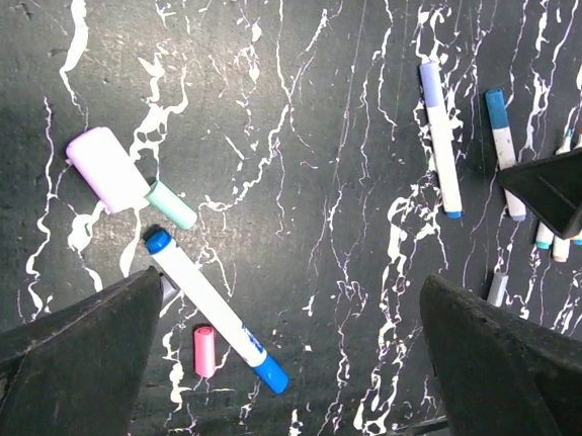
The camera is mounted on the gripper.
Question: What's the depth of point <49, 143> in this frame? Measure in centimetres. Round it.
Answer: 22 cm

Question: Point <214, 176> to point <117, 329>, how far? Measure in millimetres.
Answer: 155 mm

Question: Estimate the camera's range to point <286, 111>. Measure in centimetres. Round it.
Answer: 27 cm

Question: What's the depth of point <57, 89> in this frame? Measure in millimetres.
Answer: 212 mm

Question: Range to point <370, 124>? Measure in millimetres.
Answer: 300 mm

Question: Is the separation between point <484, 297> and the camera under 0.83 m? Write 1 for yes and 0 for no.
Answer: 1

